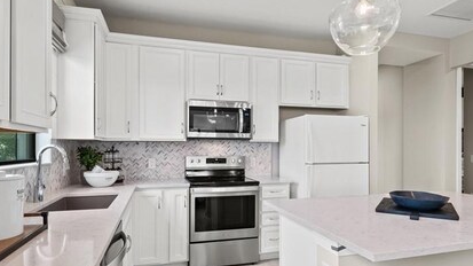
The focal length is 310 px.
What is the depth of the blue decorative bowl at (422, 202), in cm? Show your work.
Endpoints: (389, 196), (449, 200)
Real size ≈ 33.2 cm
Size in pixels = √((449 - 389)² + (200 - 196)²) = 60 px
Depth = focal length × real size / size in pixels = 310 × 33.2 / 60 = 171.5 cm
